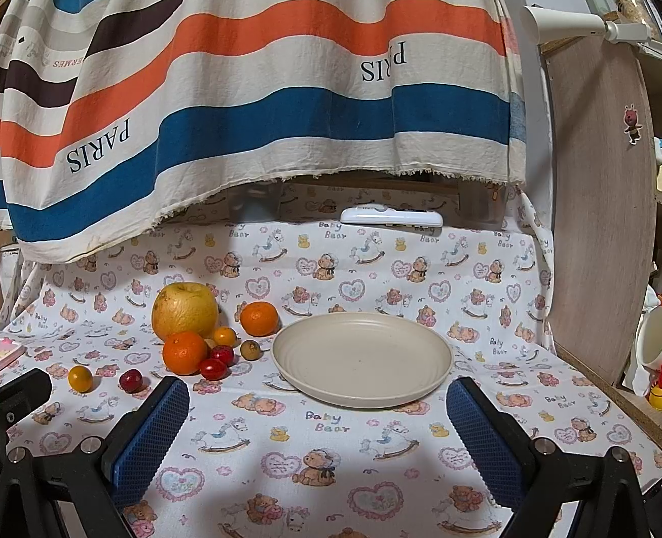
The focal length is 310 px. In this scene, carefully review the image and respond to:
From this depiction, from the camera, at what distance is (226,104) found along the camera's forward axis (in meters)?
0.349

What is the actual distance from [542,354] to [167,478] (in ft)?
1.614

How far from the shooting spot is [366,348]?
364 millimetres

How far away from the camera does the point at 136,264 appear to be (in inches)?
16.56

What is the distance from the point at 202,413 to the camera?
23.9 cm

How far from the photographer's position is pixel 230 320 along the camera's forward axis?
438 millimetres

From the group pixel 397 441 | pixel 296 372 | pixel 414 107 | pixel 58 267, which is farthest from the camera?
pixel 58 267

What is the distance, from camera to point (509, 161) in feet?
1.149

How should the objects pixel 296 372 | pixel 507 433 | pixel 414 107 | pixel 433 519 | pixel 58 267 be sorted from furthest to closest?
pixel 58 267 > pixel 414 107 > pixel 296 372 > pixel 433 519 > pixel 507 433

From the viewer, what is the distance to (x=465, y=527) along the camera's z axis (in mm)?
130

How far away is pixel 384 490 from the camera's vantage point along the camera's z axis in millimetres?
169

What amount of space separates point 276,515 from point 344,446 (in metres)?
0.082

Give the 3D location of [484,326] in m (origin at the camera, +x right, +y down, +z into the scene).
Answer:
(0.231, 0.083, 0.422)

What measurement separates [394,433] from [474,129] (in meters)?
0.350

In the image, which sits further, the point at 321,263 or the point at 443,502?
the point at 321,263

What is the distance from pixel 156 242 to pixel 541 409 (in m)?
0.545

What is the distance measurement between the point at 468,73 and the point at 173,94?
359 millimetres

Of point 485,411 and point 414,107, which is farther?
point 414,107

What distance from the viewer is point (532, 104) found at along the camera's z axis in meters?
0.397

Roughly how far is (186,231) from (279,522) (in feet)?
1.276

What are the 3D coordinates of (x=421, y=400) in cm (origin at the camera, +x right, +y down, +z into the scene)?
(8.8, 12.5, 27.0)

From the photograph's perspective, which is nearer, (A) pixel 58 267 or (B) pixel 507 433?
(B) pixel 507 433

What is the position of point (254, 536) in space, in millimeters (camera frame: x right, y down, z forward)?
(-43, 155, 128)
